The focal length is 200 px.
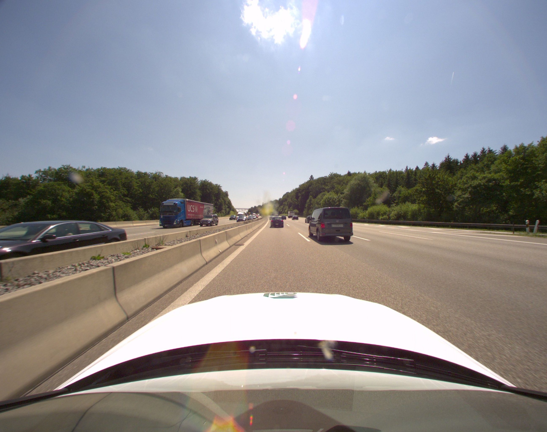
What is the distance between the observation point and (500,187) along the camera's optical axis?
26706 mm

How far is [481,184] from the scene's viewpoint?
90.6 ft

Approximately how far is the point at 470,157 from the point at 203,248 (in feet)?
308

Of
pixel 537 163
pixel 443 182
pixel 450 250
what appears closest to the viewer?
pixel 450 250

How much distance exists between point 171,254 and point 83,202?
8923 cm

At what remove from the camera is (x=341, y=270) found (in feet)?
18.6

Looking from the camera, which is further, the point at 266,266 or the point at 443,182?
the point at 443,182

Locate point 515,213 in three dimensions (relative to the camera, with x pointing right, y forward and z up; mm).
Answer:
(29388, 25217, 91)

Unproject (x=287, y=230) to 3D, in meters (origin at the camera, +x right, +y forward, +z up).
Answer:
(1.05, 20.88, -1.62)

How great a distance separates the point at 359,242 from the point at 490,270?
19.5ft

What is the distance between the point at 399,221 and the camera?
35.8 meters

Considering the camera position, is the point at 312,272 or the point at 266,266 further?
the point at 266,266

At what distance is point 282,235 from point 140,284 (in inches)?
497

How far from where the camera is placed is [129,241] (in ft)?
20.1

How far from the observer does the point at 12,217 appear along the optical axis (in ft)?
208

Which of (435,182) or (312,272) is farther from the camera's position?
(435,182)

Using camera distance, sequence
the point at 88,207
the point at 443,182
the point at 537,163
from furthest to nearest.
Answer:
the point at 88,207 > the point at 443,182 > the point at 537,163

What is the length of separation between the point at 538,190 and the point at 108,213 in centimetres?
10054

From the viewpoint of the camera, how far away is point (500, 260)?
21.0 feet

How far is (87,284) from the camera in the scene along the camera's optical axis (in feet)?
8.51

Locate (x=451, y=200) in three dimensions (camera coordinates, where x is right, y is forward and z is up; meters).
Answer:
(28.73, 33.81, 2.33)

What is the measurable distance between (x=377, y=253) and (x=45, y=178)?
109691 mm

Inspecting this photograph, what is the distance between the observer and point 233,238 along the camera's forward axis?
11.5 meters
